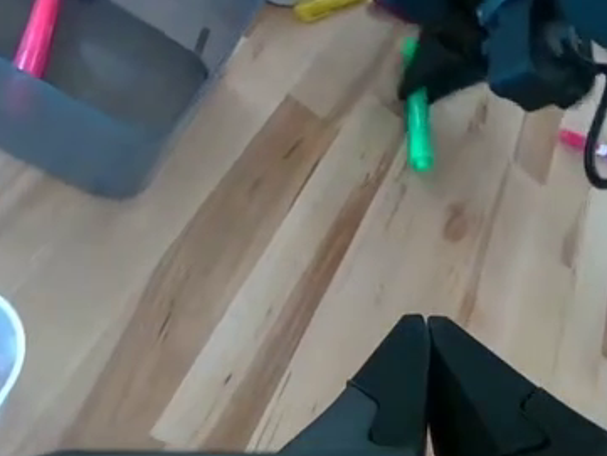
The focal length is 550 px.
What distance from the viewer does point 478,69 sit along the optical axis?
0.380 m

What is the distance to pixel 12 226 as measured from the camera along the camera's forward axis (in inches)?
11.20

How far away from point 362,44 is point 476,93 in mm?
115

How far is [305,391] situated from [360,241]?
10.6 cm

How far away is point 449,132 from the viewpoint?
17.19 inches

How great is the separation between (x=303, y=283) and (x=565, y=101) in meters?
0.196

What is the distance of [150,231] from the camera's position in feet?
1.012

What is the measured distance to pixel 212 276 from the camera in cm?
31.0

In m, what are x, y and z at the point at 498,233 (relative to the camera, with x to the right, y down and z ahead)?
(0.153, 0.004, 0.410)

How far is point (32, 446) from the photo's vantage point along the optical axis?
0.812 feet

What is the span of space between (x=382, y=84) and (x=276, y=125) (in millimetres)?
107

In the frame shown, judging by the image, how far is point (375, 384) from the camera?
0.073 meters

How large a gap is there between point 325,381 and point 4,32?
10.17 inches

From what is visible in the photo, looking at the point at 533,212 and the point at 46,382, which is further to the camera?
the point at 533,212

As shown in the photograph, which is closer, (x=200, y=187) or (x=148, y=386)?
(x=148, y=386)

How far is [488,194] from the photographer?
0.424 metres

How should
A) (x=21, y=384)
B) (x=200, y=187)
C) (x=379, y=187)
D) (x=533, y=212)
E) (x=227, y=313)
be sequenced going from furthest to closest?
1. (x=533, y=212)
2. (x=379, y=187)
3. (x=200, y=187)
4. (x=227, y=313)
5. (x=21, y=384)

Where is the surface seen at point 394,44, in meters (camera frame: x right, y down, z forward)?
(0.077, -0.153, 0.455)

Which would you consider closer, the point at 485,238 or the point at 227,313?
the point at 227,313

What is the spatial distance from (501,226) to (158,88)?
0.265m

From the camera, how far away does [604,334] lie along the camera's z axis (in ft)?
1.345

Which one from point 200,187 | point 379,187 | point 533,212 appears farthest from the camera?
point 533,212

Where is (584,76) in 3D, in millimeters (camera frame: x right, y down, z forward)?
(175, -95, 321)
